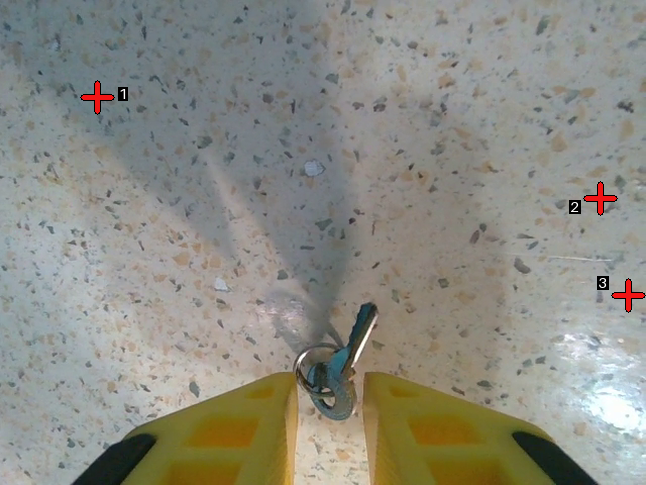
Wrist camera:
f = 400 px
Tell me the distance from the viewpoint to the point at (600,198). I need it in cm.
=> approx. 7.9 cm
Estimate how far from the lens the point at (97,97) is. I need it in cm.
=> approx. 10.8 cm
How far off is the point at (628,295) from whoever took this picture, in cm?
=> approx. 8.1 cm
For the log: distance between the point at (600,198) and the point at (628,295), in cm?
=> approx. 2.1 cm
